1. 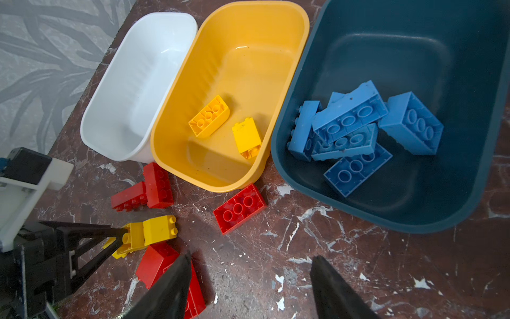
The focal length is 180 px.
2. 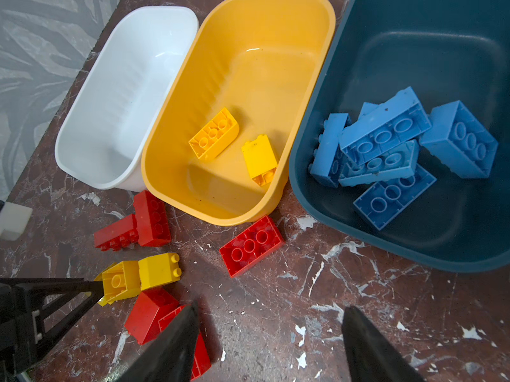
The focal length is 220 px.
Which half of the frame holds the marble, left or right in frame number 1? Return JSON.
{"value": "right"}
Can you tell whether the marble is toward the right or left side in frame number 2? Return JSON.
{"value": "right"}
